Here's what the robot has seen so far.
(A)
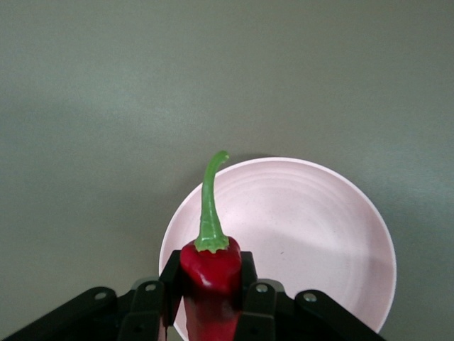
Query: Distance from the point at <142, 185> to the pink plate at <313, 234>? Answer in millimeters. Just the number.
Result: 164
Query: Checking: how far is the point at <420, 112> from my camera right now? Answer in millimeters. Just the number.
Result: 241
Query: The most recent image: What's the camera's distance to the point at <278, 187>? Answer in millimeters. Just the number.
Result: 245
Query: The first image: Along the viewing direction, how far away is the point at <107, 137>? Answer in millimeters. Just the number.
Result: 258
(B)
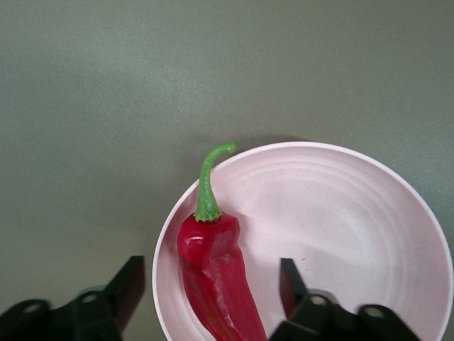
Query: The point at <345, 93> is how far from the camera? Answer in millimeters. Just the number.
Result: 192
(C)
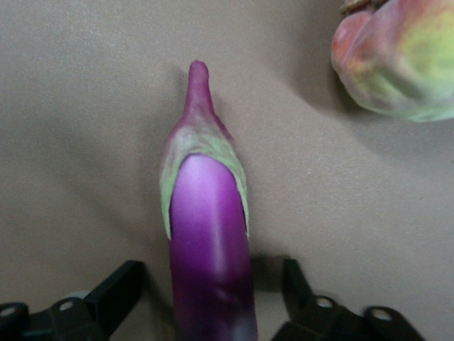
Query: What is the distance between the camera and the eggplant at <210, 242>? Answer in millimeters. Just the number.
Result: 101
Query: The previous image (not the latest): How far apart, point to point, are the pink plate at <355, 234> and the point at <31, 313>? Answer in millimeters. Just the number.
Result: 191
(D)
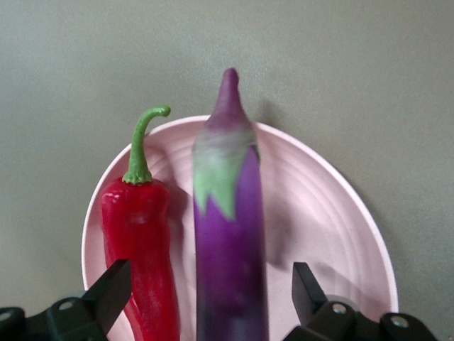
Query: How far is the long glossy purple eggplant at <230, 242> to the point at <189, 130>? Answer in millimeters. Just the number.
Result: 74
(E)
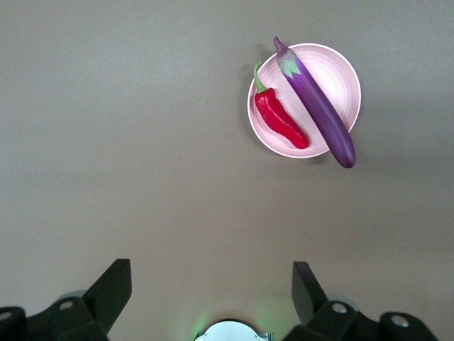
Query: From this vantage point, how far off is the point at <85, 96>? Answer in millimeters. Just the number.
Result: 536
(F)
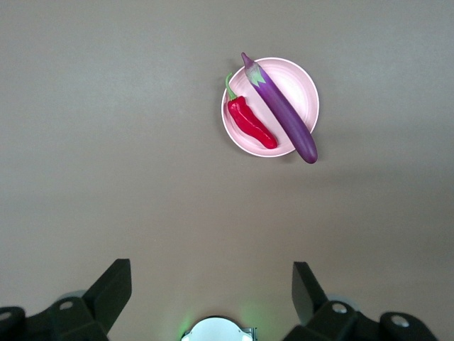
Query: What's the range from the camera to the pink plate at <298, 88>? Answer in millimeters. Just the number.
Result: 566
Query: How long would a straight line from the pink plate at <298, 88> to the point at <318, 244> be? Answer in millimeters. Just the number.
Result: 366
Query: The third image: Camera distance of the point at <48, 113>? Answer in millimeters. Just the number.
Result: 132
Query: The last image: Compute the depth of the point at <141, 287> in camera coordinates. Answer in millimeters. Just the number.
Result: 696
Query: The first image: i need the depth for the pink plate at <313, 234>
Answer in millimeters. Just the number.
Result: 249
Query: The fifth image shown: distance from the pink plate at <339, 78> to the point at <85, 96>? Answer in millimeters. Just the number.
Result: 481
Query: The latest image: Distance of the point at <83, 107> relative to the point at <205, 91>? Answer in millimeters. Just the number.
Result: 267
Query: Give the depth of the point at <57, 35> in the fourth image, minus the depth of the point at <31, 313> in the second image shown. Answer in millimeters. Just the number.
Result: 133
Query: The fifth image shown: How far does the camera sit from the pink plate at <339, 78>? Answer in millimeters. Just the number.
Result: 484
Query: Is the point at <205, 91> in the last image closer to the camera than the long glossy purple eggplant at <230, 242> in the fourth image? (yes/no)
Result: no
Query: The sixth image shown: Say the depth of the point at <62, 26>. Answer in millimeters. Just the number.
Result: 551
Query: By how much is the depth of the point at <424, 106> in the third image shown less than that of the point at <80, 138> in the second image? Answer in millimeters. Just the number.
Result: 116
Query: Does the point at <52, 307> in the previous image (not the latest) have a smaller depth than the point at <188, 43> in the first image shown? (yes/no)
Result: yes
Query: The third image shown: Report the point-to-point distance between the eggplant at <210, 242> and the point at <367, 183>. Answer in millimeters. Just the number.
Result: 94
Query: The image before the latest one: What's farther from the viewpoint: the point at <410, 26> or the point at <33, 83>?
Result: point at <33, 83>
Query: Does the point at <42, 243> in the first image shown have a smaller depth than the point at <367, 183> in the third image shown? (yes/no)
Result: no
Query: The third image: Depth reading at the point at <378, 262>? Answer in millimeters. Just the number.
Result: 149
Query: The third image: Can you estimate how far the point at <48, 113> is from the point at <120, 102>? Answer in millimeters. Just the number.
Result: 35
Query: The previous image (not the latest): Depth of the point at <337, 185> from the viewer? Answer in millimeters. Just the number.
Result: 556
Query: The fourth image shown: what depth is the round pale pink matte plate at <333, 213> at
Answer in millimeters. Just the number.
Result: 148
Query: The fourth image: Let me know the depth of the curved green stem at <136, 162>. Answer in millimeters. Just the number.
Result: 167
